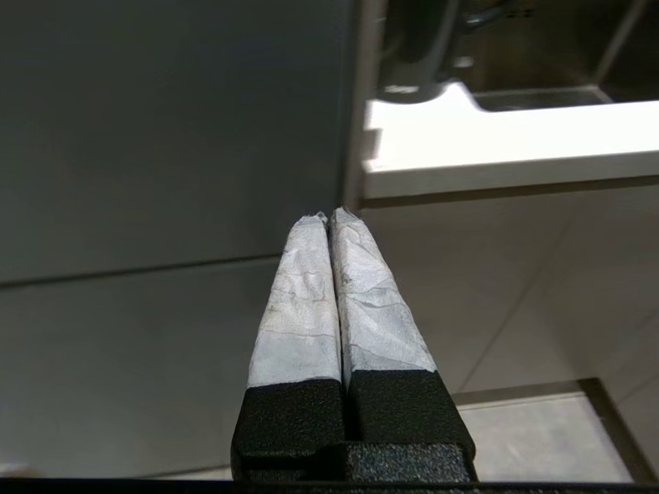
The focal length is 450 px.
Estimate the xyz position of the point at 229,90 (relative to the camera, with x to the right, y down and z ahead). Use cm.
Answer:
(-7.5, -11.6, 32.5)

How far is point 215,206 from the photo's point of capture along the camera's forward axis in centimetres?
40.7

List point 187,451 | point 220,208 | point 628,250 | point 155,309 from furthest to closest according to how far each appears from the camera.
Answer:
point 187,451 → point 628,250 → point 155,309 → point 220,208

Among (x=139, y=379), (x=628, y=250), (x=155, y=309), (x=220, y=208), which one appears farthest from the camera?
(x=628, y=250)

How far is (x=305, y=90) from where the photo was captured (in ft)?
1.113

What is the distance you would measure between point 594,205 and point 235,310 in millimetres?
510

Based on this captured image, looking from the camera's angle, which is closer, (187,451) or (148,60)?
(148,60)

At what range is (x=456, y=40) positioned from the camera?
22.70 inches

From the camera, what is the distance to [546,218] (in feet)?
2.135

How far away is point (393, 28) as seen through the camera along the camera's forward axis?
0.537 meters

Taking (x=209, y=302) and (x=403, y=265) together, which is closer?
(x=209, y=302)

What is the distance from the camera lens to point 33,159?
0.330 metres

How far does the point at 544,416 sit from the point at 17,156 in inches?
51.22

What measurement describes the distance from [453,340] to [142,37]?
789 mm

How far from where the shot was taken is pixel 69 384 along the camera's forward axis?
0.611 meters

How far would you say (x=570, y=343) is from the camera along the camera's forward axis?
1004mm

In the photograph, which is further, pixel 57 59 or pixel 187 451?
pixel 187 451

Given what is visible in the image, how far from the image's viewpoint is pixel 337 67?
332 millimetres

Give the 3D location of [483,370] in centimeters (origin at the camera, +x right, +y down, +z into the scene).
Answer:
(34.8, 28.4, 104.8)

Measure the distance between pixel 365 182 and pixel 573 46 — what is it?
751mm

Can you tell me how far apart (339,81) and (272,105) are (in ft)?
0.176

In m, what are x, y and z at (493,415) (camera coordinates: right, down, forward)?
(0.426, 0.444, 1.204)

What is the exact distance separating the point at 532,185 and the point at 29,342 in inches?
26.00
